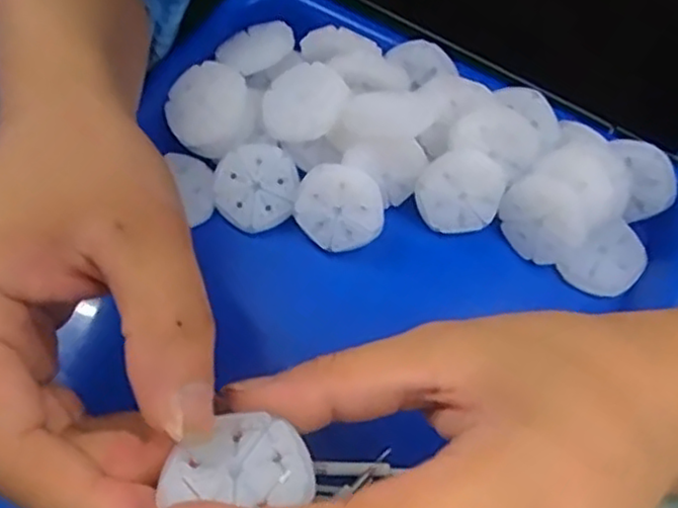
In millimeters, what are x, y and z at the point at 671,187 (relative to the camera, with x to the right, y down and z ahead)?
(140, -28, 293)

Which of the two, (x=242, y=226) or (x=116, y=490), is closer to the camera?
(x=116, y=490)

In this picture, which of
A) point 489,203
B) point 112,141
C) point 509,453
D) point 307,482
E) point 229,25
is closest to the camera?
point 509,453

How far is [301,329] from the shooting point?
0.31 m

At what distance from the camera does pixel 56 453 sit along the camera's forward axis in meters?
0.17

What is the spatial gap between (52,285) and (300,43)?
180mm

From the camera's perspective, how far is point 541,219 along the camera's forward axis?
292 mm

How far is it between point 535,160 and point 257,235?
4.91 inches

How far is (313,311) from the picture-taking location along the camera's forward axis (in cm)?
30.7

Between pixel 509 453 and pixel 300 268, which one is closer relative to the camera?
pixel 509 453

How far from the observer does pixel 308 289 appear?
30.7 cm

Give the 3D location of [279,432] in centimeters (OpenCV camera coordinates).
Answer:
(-1.6, 4.7, 18.4)

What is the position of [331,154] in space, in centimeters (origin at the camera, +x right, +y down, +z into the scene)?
(-0.3, -4.4, 30.3)

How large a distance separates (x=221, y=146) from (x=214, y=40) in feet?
0.19

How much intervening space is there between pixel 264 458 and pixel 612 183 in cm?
18.4

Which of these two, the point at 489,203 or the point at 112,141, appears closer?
the point at 112,141

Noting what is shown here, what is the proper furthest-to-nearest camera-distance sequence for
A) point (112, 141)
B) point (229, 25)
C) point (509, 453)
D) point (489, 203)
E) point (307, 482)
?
1. point (229, 25)
2. point (489, 203)
3. point (112, 141)
4. point (307, 482)
5. point (509, 453)

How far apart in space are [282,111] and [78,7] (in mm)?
92

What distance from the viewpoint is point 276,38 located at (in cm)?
32.1

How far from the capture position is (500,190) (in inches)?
11.73

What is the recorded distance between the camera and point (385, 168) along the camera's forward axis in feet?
0.97

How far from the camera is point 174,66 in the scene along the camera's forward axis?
0.32m

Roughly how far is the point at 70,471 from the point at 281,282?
150mm
